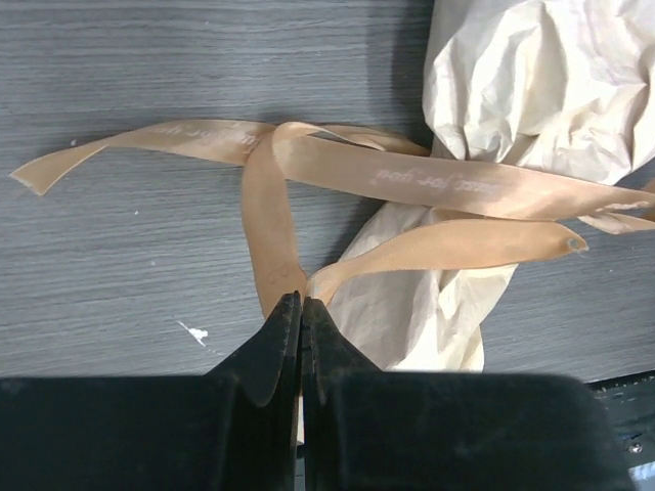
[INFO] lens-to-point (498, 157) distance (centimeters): 21.7
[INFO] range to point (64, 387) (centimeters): 3.3
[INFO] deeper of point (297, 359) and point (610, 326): point (610, 326)
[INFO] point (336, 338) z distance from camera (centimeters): 10.1
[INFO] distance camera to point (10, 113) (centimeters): 20.0
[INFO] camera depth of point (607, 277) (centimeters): 35.3
